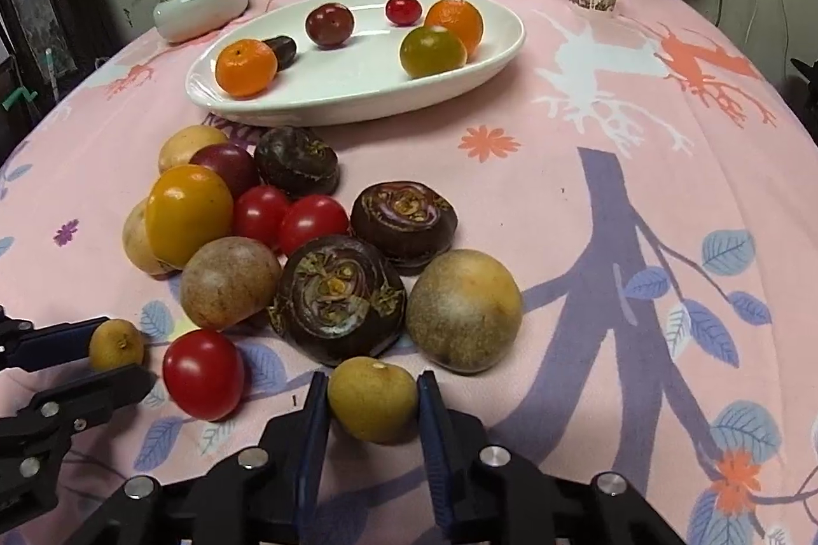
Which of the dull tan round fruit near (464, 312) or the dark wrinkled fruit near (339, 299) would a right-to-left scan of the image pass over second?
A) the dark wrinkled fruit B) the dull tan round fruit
A)
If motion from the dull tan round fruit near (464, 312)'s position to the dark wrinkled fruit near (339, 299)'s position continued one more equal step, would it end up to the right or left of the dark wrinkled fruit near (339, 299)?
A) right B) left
B)
